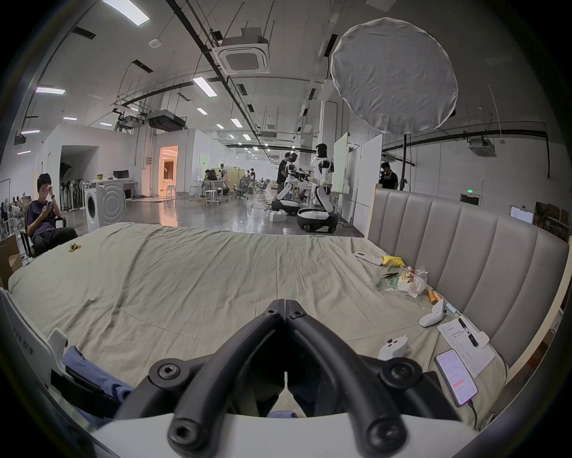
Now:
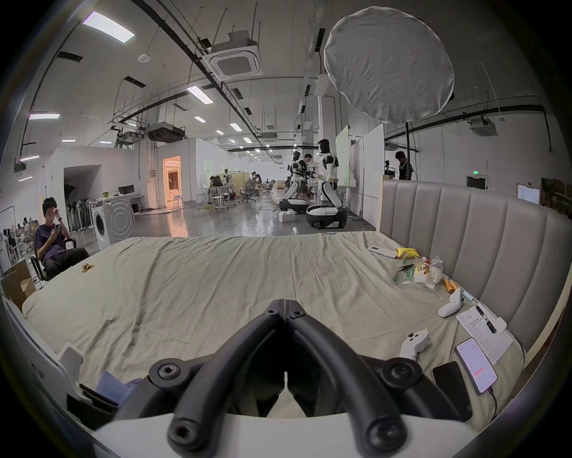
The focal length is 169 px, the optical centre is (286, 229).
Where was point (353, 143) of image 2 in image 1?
[351, 150]
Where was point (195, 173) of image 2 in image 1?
[191, 164]
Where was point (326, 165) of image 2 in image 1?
[322, 169]
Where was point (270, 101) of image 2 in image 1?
[274, 101]
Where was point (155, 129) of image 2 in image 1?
[157, 116]
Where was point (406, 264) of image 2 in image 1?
[391, 272]
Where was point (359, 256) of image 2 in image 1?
[344, 260]
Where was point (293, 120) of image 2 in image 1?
[294, 121]
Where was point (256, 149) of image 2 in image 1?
[255, 147]
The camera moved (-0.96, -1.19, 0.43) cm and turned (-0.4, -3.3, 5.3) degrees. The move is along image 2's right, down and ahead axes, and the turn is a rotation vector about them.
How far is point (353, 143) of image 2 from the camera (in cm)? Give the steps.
Match in image 1: (351, 150)
Lens distortion: too large to triangulate
Depth ≈ 361.9 cm
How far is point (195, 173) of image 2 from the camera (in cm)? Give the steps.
Match in image 1: (191, 164)
Lens distortion: too large to triangulate
Depth ≈ 603.1 cm
